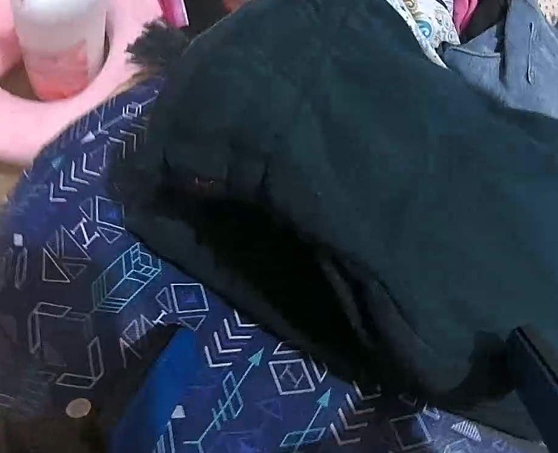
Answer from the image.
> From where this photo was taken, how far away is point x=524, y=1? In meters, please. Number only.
0.304
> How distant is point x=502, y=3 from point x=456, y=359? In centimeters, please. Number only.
40.1
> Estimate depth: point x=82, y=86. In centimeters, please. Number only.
23.8
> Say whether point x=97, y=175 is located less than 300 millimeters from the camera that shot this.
Yes.
